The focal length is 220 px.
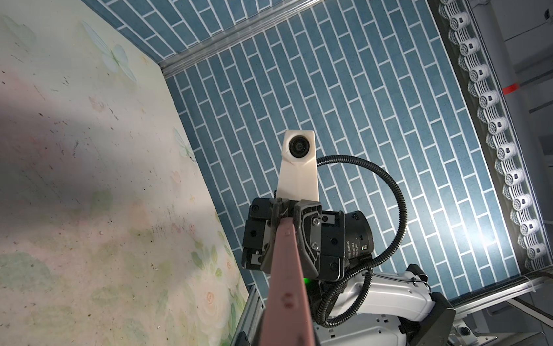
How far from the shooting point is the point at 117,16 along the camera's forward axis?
0.55 metres

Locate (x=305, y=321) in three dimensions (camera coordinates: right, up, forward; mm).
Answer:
(9, -42, 64)

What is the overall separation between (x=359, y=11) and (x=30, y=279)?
35.32 inches

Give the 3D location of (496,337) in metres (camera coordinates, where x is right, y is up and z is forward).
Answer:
(0.616, -0.425, 0.563)

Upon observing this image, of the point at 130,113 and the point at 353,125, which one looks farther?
the point at 353,125

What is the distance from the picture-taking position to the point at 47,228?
23.3 cm

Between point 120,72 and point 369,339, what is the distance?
65.1 cm

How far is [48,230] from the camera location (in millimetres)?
233

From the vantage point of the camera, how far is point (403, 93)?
0.69 meters

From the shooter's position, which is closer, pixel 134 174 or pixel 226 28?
pixel 134 174

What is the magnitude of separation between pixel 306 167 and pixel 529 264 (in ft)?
3.07

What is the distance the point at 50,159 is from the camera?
268 mm

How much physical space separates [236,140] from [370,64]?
480 millimetres

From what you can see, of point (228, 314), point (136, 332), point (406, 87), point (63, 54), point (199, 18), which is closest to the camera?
point (136, 332)

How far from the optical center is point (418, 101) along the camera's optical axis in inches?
27.08

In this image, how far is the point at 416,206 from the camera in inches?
26.89

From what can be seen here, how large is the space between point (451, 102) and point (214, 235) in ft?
2.63

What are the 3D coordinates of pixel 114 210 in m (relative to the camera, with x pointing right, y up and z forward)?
(-0.233, -0.052, 0.322)

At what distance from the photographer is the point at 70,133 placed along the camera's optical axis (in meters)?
0.31

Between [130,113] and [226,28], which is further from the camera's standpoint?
[226,28]

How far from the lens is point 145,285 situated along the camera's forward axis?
0.32 meters

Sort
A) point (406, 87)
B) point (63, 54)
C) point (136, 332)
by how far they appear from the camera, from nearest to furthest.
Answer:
point (136, 332), point (63, 54), point (406, 87)

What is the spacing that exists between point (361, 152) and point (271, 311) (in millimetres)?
697
